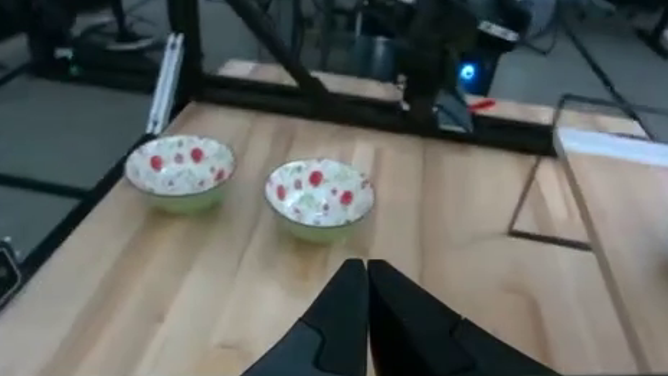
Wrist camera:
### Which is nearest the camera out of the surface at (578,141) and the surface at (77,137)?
surface at (578,141)

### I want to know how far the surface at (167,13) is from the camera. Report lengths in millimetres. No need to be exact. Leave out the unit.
690

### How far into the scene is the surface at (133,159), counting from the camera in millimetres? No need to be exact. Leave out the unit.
524

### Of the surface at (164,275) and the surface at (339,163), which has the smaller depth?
surface at (164,275)

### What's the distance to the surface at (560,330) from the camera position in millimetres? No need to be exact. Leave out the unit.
452

